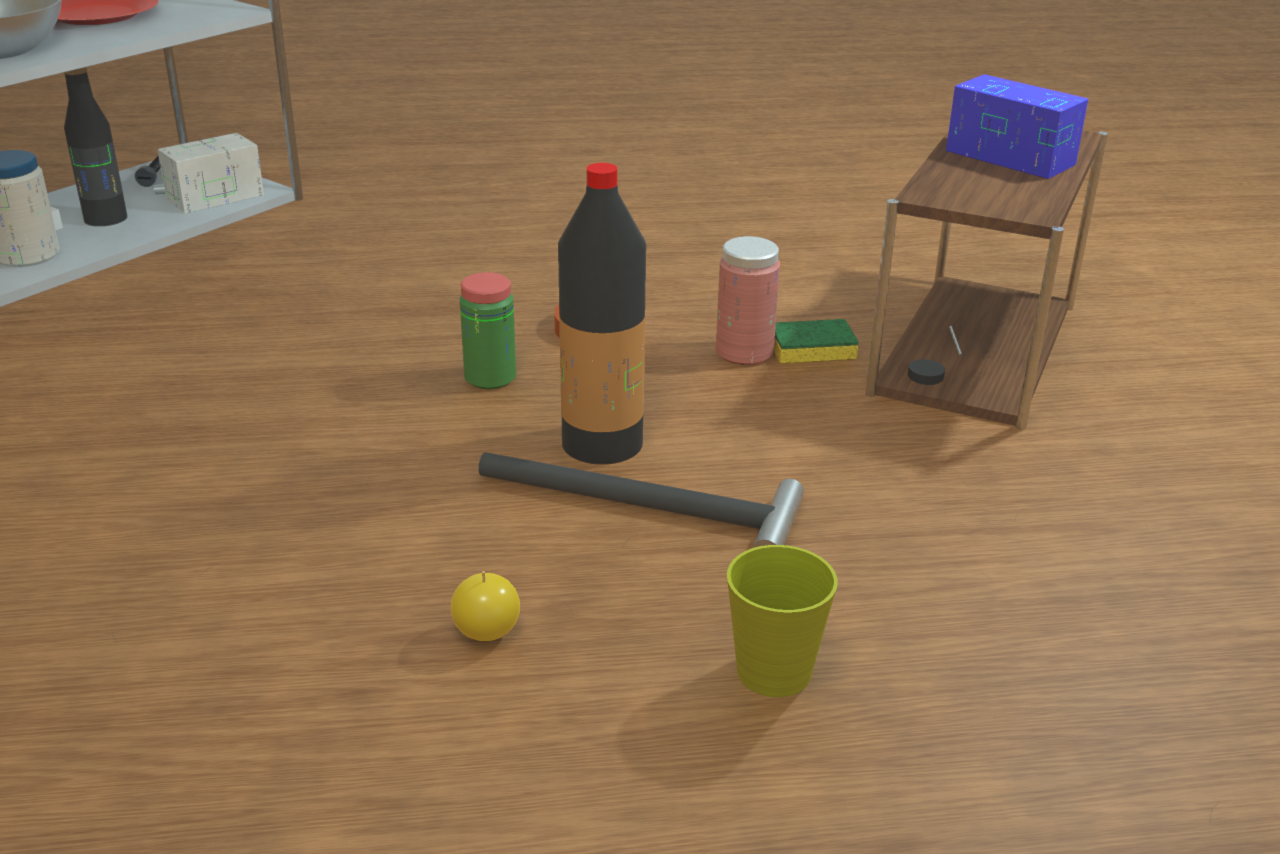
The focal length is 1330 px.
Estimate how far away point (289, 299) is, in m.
1.737
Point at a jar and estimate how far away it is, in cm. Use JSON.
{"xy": [488, 330], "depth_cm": 149.4}
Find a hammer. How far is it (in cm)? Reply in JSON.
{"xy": [656, 495], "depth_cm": 131.8}
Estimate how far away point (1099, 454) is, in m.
1.435
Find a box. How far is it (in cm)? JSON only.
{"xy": [1016, 125], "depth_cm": 148.5}
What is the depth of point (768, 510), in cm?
129.1
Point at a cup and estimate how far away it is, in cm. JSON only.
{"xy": [777, 634], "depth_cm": 105.4}
